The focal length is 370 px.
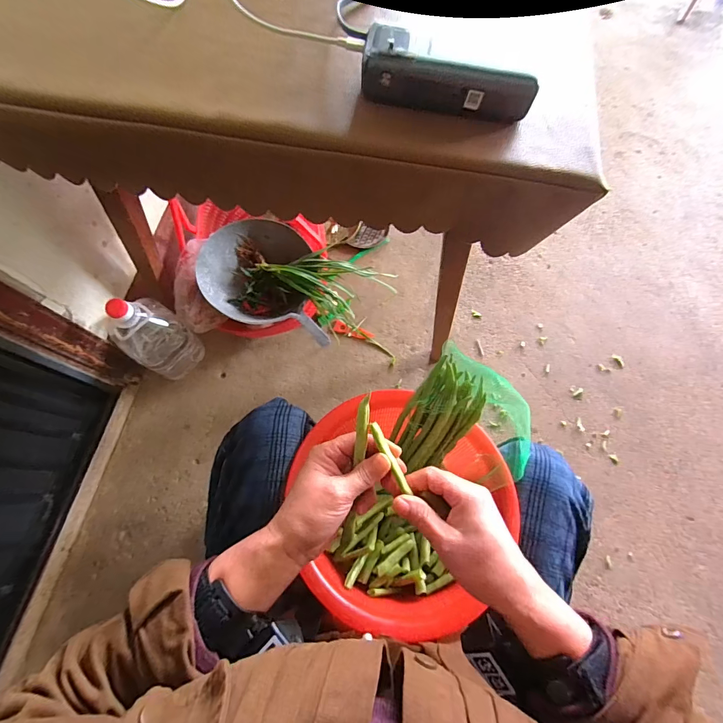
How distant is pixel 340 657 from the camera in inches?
8.49

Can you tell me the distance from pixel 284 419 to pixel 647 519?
84.1 cm

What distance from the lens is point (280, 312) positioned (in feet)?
2.509

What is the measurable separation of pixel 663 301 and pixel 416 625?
1.038 meters

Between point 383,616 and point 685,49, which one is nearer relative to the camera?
point 383,616

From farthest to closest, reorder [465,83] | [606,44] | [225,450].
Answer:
[606,44]
[225,450]
[465,83]

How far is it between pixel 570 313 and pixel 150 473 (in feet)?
3.518

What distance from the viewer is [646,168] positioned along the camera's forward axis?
1106 mm

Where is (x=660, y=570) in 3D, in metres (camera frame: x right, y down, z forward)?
(0.624, 0.435, 0.772)

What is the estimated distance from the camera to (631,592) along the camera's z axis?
29.64 inches

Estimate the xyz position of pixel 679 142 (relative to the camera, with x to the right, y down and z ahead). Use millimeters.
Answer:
(979, -672, 1138)

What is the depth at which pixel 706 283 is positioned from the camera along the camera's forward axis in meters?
0.981

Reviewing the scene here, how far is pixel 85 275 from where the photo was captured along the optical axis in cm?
66.8

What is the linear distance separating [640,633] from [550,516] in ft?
0.450

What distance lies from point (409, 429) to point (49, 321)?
24.08 inches

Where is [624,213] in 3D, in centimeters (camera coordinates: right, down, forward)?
(75.9, -42.9, 106.9)

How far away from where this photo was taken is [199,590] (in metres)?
0.276

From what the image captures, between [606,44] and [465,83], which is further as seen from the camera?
[606,44]

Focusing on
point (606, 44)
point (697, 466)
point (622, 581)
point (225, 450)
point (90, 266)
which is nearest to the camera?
point (225, 450)

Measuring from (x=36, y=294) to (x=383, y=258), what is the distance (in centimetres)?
71.8

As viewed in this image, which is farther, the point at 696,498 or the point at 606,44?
the point at 606,44

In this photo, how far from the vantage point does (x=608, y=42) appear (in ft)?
4.173

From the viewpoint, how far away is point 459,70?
0.329 metres
